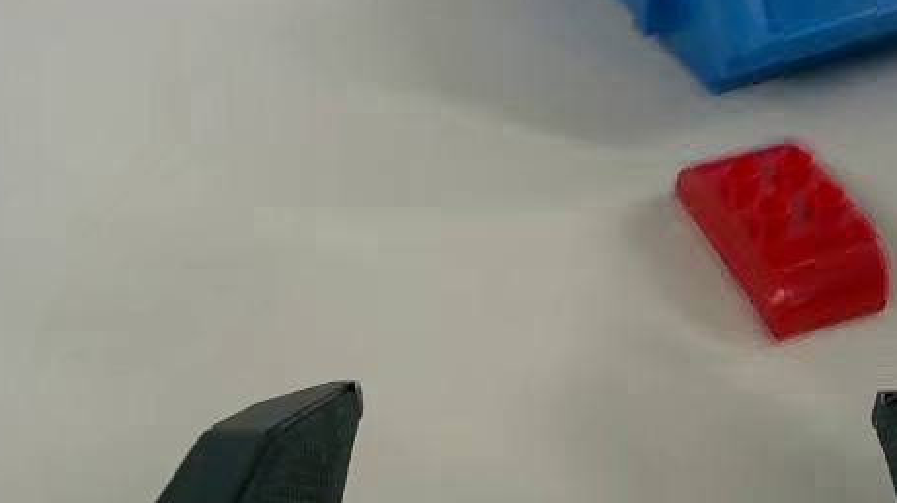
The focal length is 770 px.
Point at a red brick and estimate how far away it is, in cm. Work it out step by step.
Pixel: (782, 236)
Opposite edges: (732, 273), (848, 194)
Apparent size = √((848 − 732)² + (273 − 194)²) = 140 px
Physical size ≈ 3.3 cm
Distance = focal length × physical size ÷ apparent size = 770 × 3.3 ÷ 140 = 18.1 cm
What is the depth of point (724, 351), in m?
0.165
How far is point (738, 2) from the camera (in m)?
0.221
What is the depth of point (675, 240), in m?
0.192
